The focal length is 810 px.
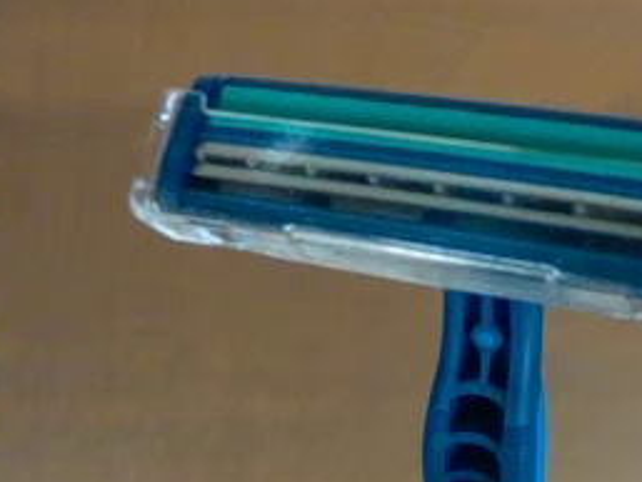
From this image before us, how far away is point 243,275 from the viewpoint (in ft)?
1.153

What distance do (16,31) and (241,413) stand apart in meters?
0.182

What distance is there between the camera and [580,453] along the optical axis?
12.91 inches

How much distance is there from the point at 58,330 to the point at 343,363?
0.379ft

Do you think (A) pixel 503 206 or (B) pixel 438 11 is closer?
(A) pixel 503 206

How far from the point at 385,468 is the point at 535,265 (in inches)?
11.32

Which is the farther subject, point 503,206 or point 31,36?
point 31,36

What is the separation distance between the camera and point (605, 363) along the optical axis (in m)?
0.330

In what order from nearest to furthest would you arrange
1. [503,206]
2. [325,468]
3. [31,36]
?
1. [503,206]
2. [325,468]
3. [31,36]

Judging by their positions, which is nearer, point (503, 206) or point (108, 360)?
point (503, 206)

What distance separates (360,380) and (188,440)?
7.4cm

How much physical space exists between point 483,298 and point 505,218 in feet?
0.033

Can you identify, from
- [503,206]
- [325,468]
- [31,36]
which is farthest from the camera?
[31,36]

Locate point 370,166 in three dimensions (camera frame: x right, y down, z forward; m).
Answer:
(0.005, -0.006, 0.071)

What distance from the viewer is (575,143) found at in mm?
65

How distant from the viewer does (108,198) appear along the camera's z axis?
0.361 meters

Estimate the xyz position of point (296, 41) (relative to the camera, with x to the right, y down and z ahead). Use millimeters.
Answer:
(-8, -84, 360)

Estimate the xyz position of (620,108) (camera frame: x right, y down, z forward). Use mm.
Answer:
(131, -59, 342)

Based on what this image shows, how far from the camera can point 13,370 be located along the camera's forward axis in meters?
0.357

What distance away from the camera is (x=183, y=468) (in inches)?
13.58

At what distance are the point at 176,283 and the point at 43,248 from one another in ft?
0.179

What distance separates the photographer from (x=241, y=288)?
35.1 centimetres

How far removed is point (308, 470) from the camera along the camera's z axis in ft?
1.114
